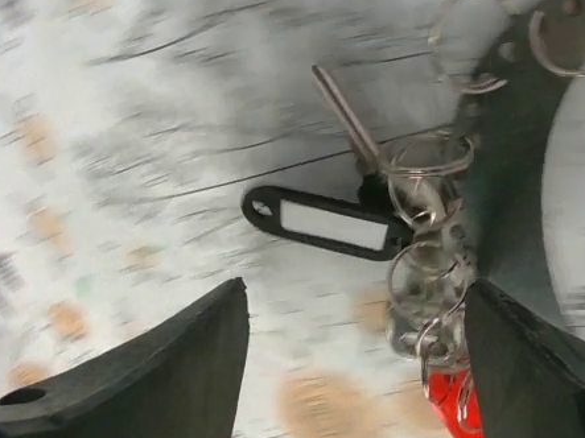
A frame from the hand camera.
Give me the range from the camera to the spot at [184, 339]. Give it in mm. Estimated at 103 millimetres.
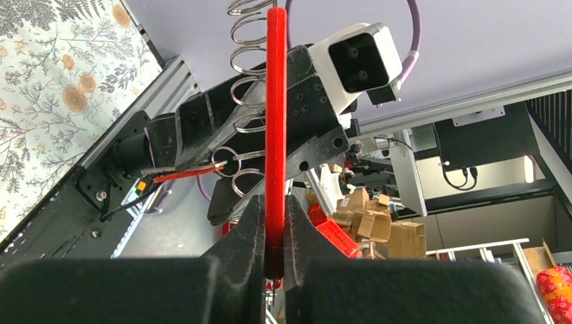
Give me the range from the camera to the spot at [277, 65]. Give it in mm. Estimated at 107 millimetres.
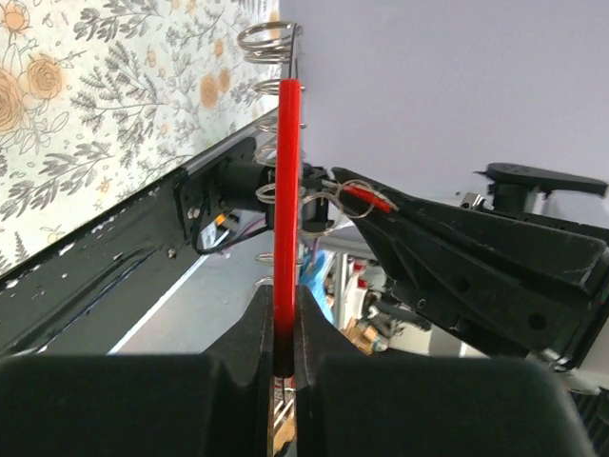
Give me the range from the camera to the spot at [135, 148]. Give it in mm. Estimated at 377 millimetres.
